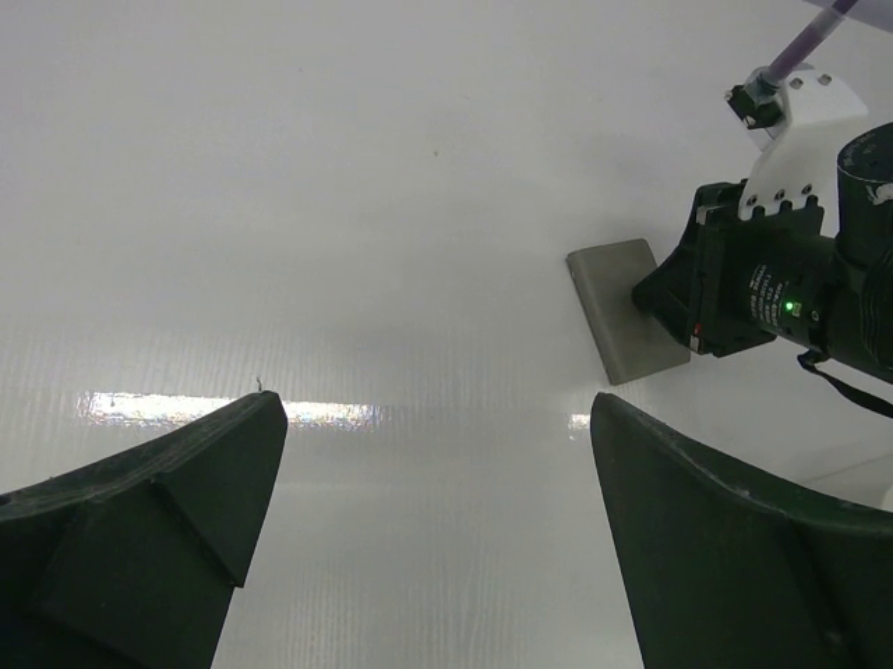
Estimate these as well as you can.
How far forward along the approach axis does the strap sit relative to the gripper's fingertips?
roughly 8.6 centimeters
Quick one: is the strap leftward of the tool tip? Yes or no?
no
